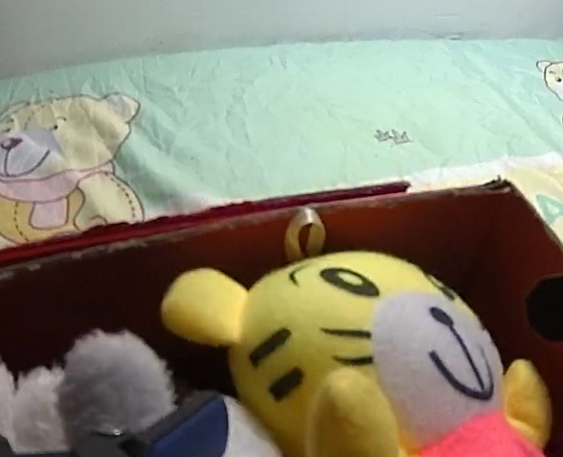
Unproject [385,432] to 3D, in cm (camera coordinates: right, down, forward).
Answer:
(2.5, 5.1, 13.7)

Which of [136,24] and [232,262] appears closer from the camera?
[232,262]

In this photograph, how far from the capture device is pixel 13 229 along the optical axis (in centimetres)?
39.5

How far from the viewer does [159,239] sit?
215 mm

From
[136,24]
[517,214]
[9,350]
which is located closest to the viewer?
[9,350]

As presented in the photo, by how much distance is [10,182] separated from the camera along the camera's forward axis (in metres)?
0.432

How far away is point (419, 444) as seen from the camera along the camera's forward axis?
15.7cm

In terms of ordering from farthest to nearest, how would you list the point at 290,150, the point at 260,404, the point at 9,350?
the point at 290,150, the point at 9,350, the point at 260,404

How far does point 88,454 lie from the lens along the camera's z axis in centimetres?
9.0

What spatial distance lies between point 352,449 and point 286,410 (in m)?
0.038

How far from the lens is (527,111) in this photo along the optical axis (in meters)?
0.571

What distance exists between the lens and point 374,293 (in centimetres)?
18.4

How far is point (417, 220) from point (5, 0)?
487 millimetres

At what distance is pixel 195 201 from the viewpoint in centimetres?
41.9

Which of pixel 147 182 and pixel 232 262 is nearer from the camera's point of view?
pixel 232 262

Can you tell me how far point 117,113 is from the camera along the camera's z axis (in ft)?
1.665

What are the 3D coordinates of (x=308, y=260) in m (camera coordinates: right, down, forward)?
(0.010, 0.012, 0.210)

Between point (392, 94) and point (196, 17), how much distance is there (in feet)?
0.741

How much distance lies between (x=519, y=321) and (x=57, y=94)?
1.533 ft

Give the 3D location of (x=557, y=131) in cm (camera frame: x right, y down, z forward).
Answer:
(28.1, -10.5, 54.5)

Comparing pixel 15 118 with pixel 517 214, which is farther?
pixel 15 118

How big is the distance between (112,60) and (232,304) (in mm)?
473

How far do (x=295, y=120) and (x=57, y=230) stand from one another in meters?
0.234
